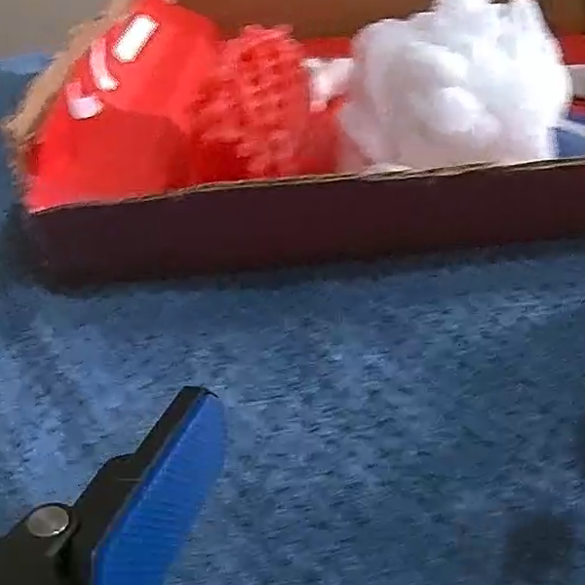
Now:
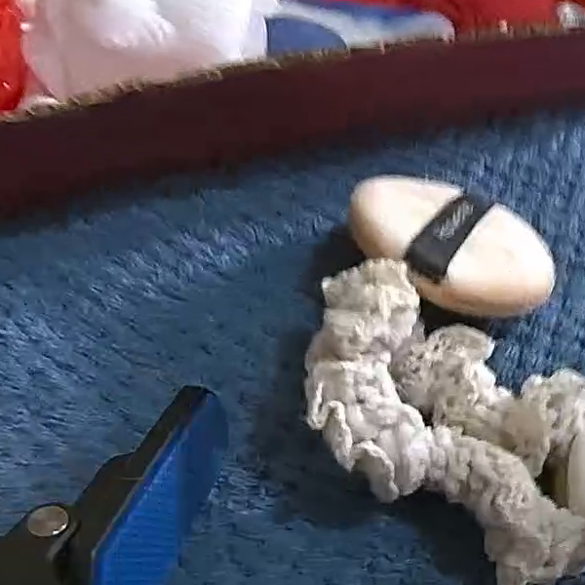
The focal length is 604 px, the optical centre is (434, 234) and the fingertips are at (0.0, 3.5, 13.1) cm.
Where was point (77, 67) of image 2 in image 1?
[405, 144]
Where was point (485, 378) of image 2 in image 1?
out of view
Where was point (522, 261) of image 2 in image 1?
out of view
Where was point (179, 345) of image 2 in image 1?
[504, 378]
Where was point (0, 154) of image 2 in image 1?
[341, 206]
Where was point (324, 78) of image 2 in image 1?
out of view
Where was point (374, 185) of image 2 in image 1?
out of view
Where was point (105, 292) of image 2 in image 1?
[433, 333]
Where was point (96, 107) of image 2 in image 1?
[443, 179]
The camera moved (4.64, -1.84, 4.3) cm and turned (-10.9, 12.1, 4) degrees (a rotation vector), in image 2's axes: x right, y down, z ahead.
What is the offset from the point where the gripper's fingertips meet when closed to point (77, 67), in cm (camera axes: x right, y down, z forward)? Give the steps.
Match in image 1: (405, 144)
Lens distortion: too large to triangulate
Depth ≈ 14.4 cm
Right of the camera ≈ -10.1 cm
Down from the camera ≈ -4.7 cm
Offset = (right, down, depth) - fingertips = (-10.1, -4.7, 14.4) - (0.0, 3.5, 13.1) = (-10.1, -8.2, 1.3) cm
Between the fingers? no
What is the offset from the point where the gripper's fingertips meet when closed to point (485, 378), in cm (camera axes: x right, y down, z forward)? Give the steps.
Match in image 1: out of view, so can't triangulate
Depth ≈ 11.9 cm
Right of the camera = (x - centre x) × depth / focal length = (485 - 434) × 11.9 / 604 = 1.0 cm
Down from the camera = (y - centre y) × depth / focal length = (378 - 234) × 11.9 / 604 = 2.8 cm
Offset = (right, down, depth) - fingertips = (1.0, 2.8, 11.9) - (0.0, 3.5, 13.1) = (1.0, -0.7, -1.2) cm
Between the fingers? yes
